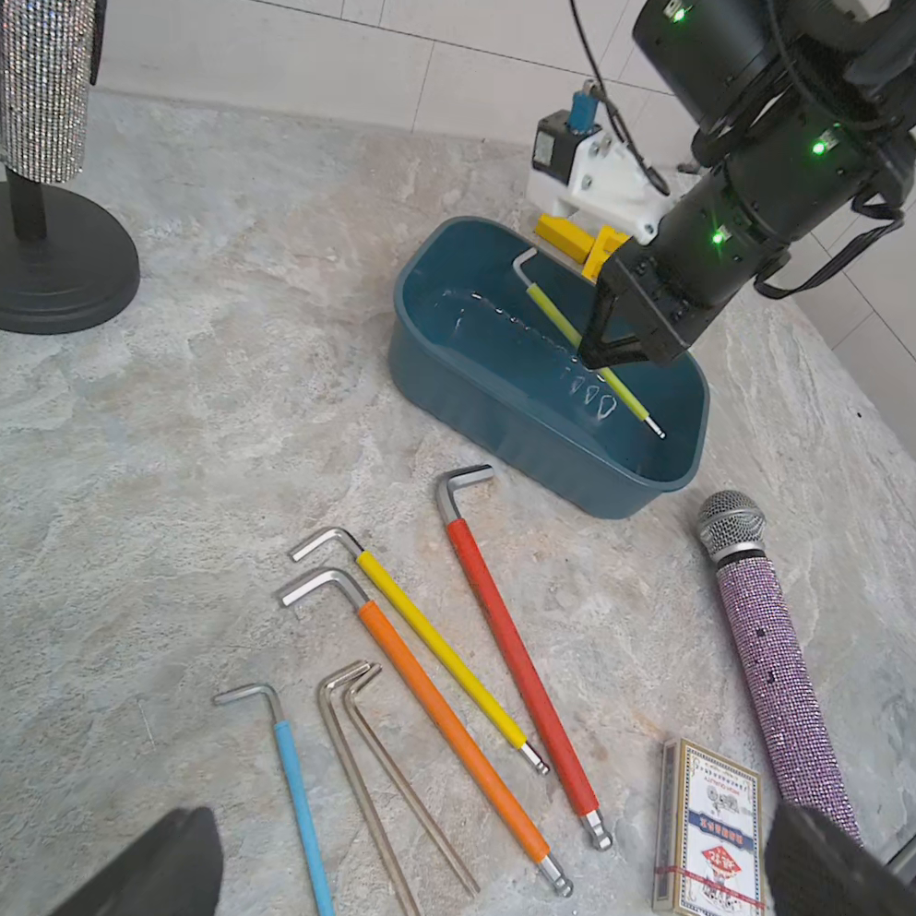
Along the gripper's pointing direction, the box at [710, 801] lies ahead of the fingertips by 18 cm.
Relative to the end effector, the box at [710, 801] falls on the right.
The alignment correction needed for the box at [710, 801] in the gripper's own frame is 12 cm to the right and 23 cm down.
